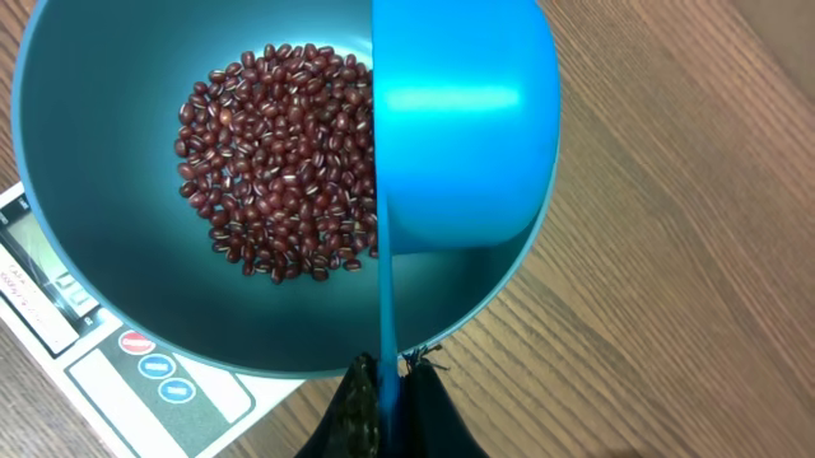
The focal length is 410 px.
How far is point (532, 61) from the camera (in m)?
0.10
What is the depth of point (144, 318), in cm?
11.7
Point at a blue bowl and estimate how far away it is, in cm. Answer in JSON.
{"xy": [115, 57], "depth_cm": 14.5}
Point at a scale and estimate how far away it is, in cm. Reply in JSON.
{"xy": [168, 407], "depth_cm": 18.7}
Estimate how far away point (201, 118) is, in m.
0.18
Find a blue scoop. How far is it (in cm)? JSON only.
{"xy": [465, 62], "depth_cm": 9.3}
